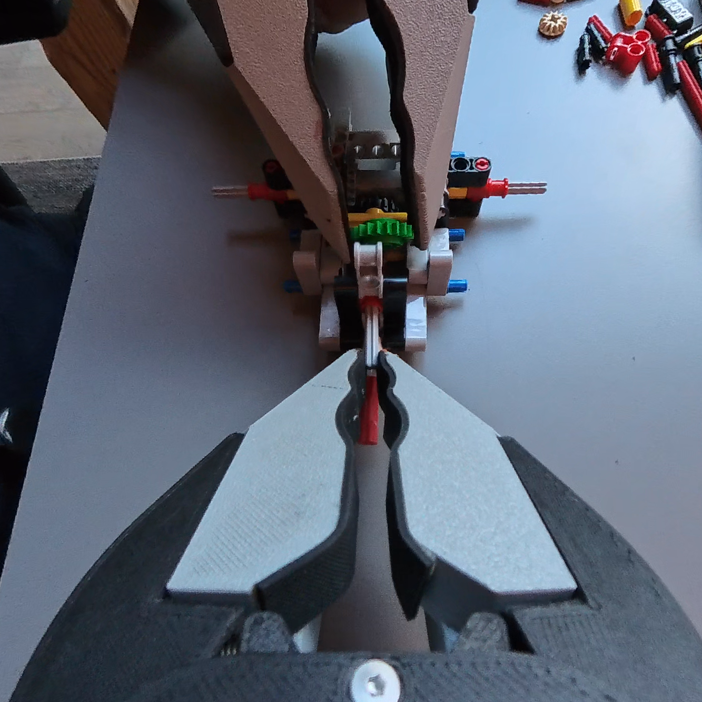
Of point (213, 178) and point (285, 376), is the latter farther from the camera? Yes or no?
no
Of point (369, 586) and point (546, 570), is the latter farther from the camera? Yes or no?
no
Of point (591, 455) and point (156, 596), is the latter farther from the camera? Yes or no?
no
From where this photo was taken, how far away is point (626, 509)?
Depth: 13.6 cm.
Any idea how far point (626, 509) is from point (213, 178)?
Somewhere around 22.4 cm.
